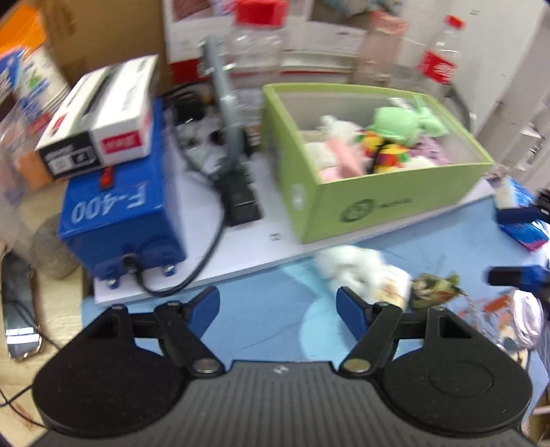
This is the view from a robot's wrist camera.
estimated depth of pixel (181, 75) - 0.33m.
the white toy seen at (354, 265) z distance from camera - 0.22m.
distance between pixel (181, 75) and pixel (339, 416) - 0.44m.
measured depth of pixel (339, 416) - 0.04m.
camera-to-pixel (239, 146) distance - 0.23m.
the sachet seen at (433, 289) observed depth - 0.22m.
